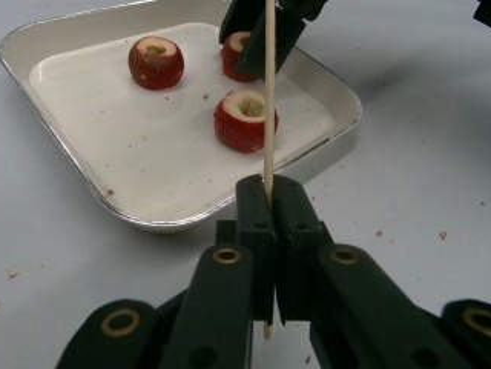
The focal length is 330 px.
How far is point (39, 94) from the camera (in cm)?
17.0
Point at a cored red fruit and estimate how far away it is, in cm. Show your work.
Location: (155, 59)
Opposite edges: (129, 63), (183, 63)
Span in pixels = 183 − 129 = 54 px
Real span ≈ 2.8 cm
Distance = focal length × real span ÷ span in pixels = 330 × 2.8 ÷ 54 = 17.1 cm
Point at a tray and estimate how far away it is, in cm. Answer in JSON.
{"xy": [132, 134], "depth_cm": 16.2}
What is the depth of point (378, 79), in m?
0.239
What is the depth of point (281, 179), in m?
0.097
